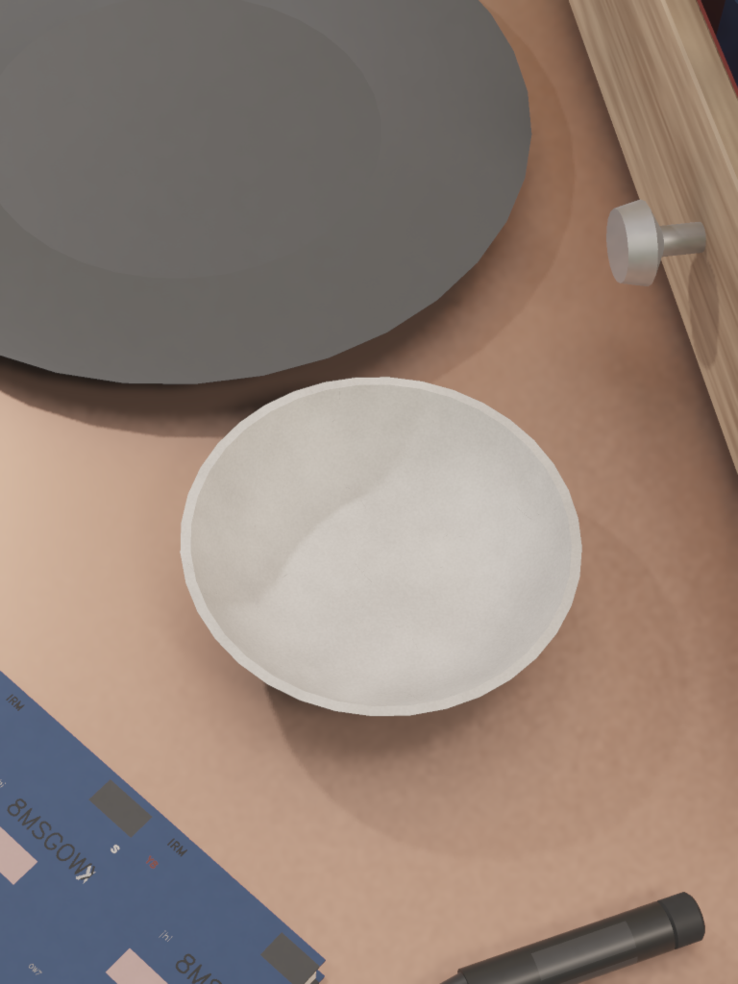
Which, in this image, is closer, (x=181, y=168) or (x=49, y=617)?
(x=49, y=617)

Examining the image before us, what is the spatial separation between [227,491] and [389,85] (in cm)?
20.3

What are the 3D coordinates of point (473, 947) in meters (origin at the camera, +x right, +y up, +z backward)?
(0.028, -0.124, -0.457)

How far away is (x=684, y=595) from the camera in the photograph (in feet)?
1.713

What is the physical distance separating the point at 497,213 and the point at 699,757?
20.8cm

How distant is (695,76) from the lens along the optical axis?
0.535 metres

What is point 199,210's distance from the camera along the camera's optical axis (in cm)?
60.0

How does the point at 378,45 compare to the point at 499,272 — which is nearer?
the point at 499,272

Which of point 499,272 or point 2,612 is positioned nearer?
point 2,612

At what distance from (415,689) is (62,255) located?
20.8cm

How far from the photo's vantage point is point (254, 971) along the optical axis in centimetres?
43.7

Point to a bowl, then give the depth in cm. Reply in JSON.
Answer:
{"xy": [381, 546], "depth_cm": 52.3}

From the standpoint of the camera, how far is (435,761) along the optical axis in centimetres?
48.7

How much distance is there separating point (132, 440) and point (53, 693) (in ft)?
0.307

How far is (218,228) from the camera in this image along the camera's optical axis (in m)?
0.595

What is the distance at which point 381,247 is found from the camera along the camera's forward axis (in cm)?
58.4

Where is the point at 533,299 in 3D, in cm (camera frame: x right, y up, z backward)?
(5.8, 6.7, -58.8)

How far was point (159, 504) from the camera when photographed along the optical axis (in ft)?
1.751
